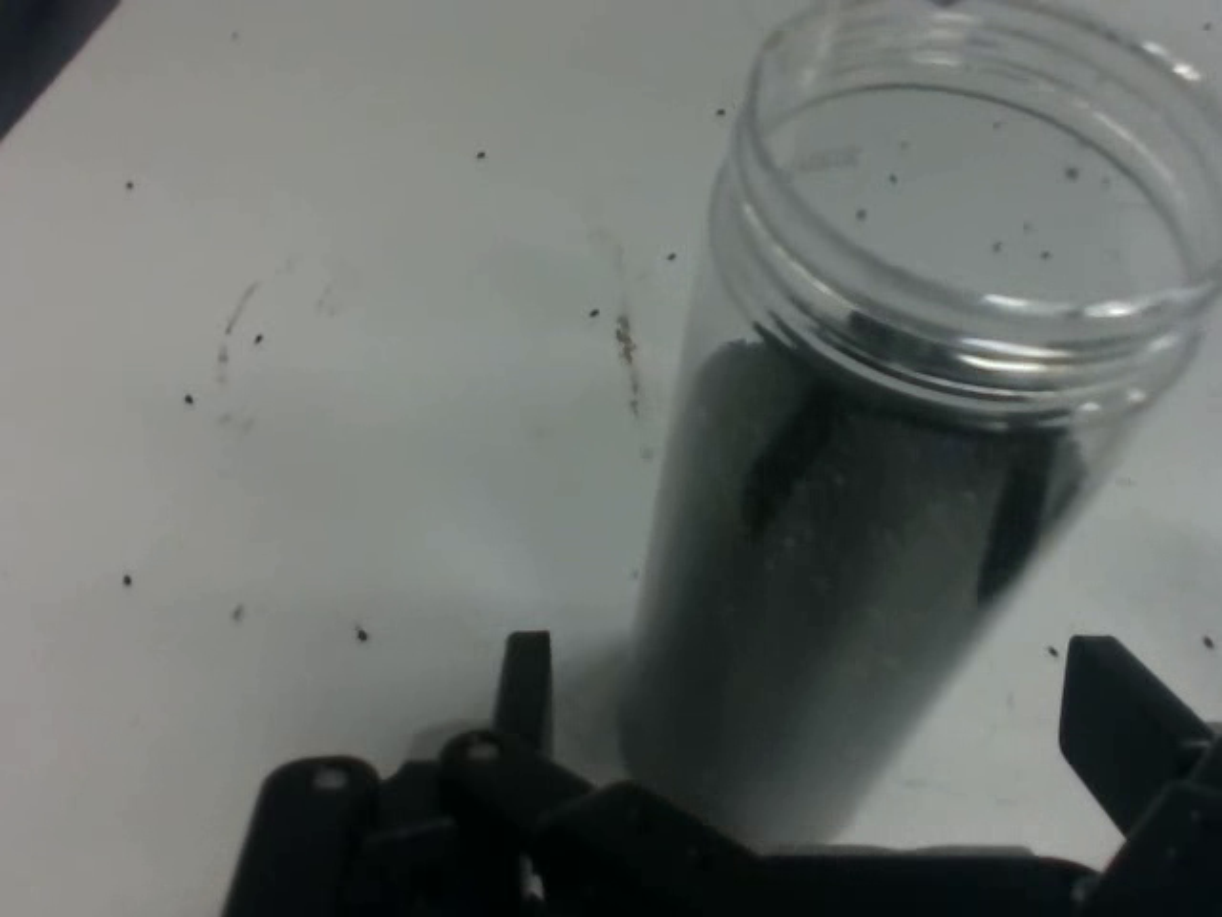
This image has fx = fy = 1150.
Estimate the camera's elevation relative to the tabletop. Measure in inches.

10.3

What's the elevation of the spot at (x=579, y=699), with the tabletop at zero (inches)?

0.0

